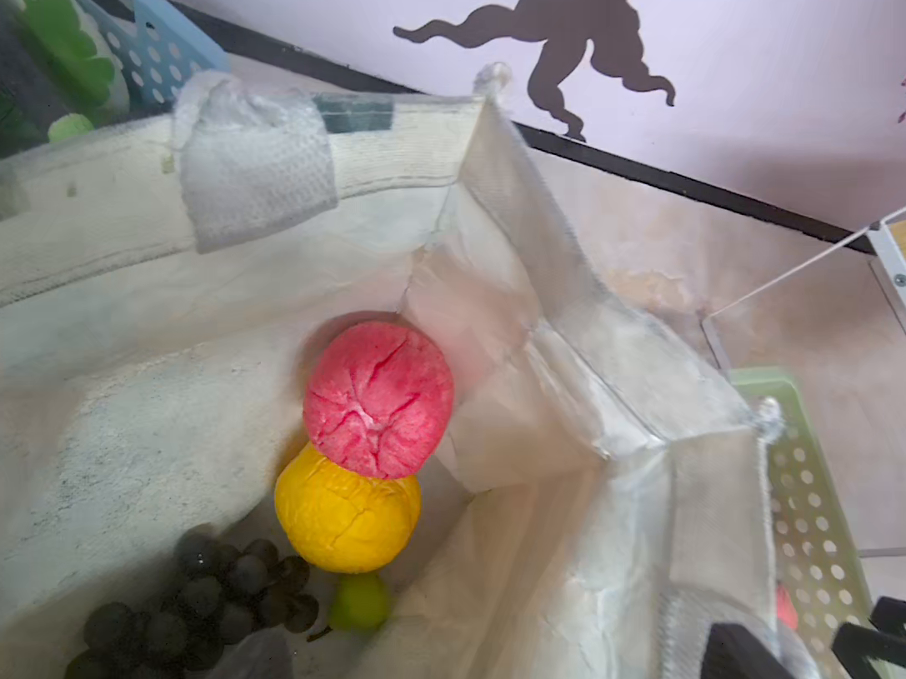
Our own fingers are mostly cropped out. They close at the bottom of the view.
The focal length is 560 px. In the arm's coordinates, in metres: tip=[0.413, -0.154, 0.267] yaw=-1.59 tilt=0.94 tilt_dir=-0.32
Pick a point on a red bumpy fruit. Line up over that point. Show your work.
Red bumpy fruit: pixel (377, 396)
Going straight down, the gripper lands at: (317, 626)
Offset right in the picture ~ 0.001 m
Offset up in the picture ~ 0.084 m
Picture right, in the arm's axes = (cos(yaw), sin(yaw)) = (cos(-1.59), sin(-1.59)) = (-0.019, -1.000)
Picture up, in the arm's axes = (-sin(yaw), cos(yaw)) = (1.000, -0.019)
Move = offset right * picture right + offset up * picture up = 0.001 * (-0.019, -1.000) + 0.084 * (1.000, -0.019) = (0.084, -0.003) m
New position = tip + move = (0.413, -0.154) + (0.084, -0.003) = (0.497, -0.157) m
Distance to move = sqrt(0.084**2 + (-0.003)**2) = 0.084 m
Lined up before the move (within 0.02 m)? 0.084 >= 0.02, so no
